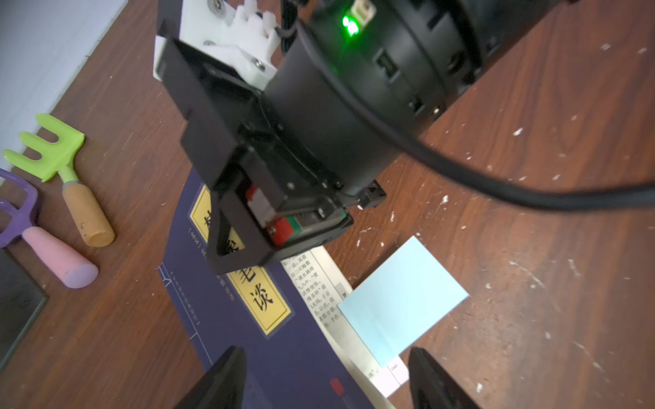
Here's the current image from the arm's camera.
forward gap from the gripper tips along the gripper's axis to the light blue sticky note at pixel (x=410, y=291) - 2.8 in.
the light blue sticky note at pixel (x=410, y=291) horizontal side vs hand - Right.
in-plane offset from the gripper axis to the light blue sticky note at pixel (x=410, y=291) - 2.5 in to the right, 1.5 in down.
